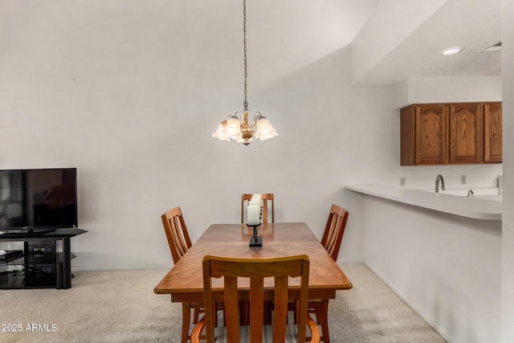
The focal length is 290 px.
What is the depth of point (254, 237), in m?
2.099
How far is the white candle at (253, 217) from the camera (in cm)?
202.1
